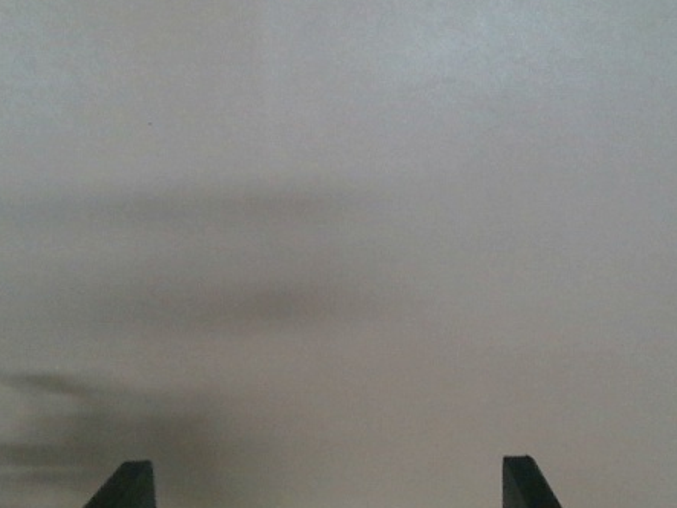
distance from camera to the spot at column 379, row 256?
The spot at column 379, row 256 sits about 59.4 centimetres away.
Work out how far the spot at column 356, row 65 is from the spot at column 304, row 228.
~16.4 centimetres
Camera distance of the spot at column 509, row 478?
About 13.9 centimetres.
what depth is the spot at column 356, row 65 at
About 54.9 centimetres from the camera.
